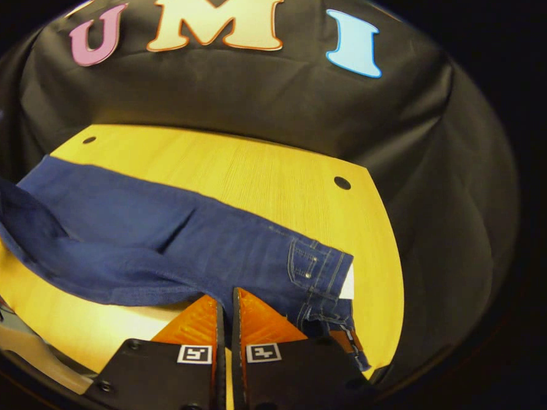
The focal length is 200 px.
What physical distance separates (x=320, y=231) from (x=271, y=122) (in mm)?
377

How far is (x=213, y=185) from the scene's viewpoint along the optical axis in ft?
1.399

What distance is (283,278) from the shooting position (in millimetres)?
292

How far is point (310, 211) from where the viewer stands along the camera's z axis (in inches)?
17.38

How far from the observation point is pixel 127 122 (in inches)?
19.02

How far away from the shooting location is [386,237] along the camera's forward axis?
44.8cm

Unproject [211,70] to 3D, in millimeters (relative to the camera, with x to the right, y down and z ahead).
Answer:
(-132, -406, 382)

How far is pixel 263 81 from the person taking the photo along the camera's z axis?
0.425 m

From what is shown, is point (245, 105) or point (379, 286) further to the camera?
point (245, 105)

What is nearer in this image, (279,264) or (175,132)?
(279,264)

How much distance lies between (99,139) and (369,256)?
3.004 feet

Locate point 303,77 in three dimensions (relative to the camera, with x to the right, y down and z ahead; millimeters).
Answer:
(106, -379, 417)

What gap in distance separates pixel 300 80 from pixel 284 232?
439 millimetres

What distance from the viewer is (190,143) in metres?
0.529

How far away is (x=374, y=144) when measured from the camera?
0.602 metres

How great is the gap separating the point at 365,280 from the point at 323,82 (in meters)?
0.545

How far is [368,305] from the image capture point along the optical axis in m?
0.306

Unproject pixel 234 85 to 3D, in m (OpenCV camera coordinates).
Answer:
(-0.080, -0.366, 0.431)

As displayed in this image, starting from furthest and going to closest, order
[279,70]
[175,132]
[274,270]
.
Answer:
[175,132] → [279,70] → [274,270]

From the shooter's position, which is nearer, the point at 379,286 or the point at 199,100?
the point at 379,286

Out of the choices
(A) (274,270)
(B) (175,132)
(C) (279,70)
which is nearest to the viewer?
(A) (274,270)

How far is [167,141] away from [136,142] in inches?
4.24

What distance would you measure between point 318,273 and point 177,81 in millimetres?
621
